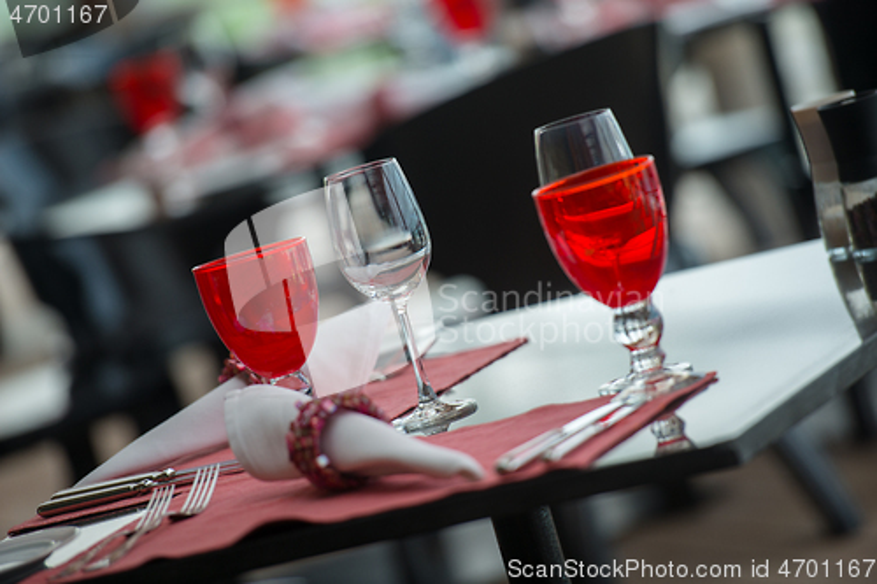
Operator: Find the true width of the clear wine glass @ (388,263).
Robot: Width-wise, the clear wine glass @ (388,263) comes in at 2.3 inches.
Operator: What's the z-distance of the red placemat @ (383,495) from the camera?
Robot: The distance from the camera to the red placemat @ (383,495) is 33.0 inches.
Operator: How far away does the white folded napkin @ (207,414) sit from the point where this was shot?
Robot: Along the camera's viewing axis, the white folded napkin @ (207,414) is 42.7 inches out.
Operator: What's the overall length of the red wine glass @ (616,256)?
Robot: Taking its longest dimension, the red wine glass @ (616,256) measures about 5.6 inches.
